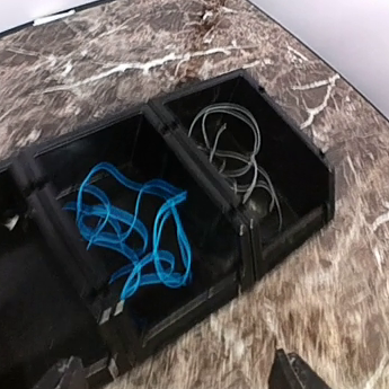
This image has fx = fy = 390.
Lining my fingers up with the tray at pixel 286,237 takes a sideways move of 10.0 cm to the right.
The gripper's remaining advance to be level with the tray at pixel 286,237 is 21.4 cm.
